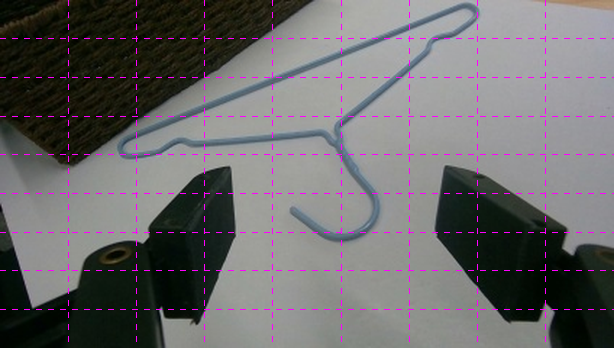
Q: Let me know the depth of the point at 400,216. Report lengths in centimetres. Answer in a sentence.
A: In camera coordinates, the point at 400,216 has a depth of 20.6 centimeters.
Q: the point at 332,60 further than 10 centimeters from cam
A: Yes.
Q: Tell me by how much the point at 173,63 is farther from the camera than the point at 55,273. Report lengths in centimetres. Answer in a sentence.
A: Taking the point at 55,273 as the reference, the point at 173,63 is farther away by 9.4 centimeters.
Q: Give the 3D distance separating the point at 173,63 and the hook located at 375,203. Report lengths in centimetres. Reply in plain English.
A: Straight-line distance, the point at 173,63 to the hook located at 375,203: 26.6 centimeters.
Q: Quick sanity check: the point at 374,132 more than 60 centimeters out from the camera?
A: No.
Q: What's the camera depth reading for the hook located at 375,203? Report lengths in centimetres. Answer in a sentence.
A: The estimated depth of the hook located at 375,203 from the camera is 21.5 centimeters.
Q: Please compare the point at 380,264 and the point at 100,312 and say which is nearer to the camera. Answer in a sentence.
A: Between the point at 380,264 and the point at 100,312, the lens is nearest to the point at 100,312.
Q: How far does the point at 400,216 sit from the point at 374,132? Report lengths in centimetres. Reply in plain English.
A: Straight-line distance, the point at 374,132 to the point at 400,216: 7.9 centimeters.
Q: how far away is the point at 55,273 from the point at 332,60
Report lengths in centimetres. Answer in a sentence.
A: The real-world distance between the point at 332,60 and the point at 55,273 is approximately 30.9 centimeters.
